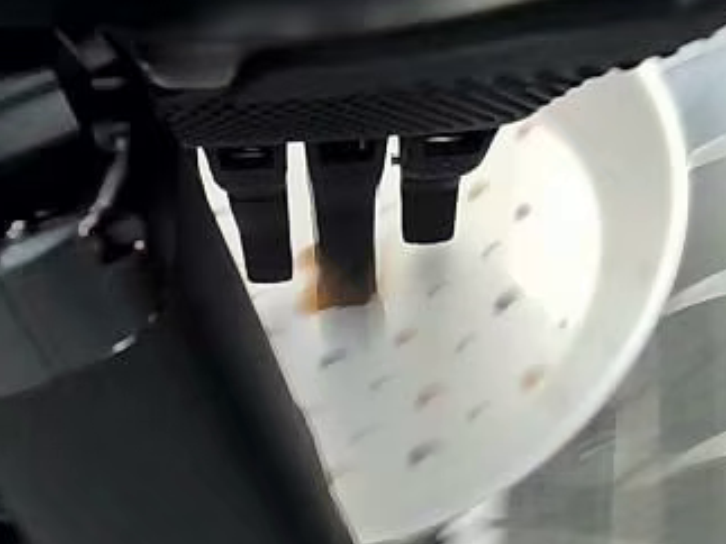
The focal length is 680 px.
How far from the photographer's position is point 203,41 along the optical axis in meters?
0.052

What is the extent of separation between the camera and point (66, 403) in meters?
0.060

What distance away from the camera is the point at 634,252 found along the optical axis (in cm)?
15.1

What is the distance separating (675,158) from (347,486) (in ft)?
0.330

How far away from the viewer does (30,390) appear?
5.9 cm

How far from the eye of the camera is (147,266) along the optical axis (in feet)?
0.192

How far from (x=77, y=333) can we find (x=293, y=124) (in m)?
0.032

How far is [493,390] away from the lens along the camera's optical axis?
0.493 ft

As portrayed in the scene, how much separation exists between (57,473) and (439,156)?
83 millimetres

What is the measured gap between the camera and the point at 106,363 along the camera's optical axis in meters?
0.060

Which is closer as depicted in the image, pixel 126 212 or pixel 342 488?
pixel 126 212

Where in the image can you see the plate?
(527, 293)

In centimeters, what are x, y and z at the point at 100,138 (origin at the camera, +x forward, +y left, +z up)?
(5.7, 2.3, 1.2)

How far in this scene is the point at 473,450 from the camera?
0.479ft

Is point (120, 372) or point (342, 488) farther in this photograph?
point (342, 488)

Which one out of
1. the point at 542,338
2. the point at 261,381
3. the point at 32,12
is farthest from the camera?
the point at 542,338

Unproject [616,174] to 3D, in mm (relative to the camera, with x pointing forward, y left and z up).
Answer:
(161, -54, 21)

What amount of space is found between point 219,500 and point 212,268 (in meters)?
0.025
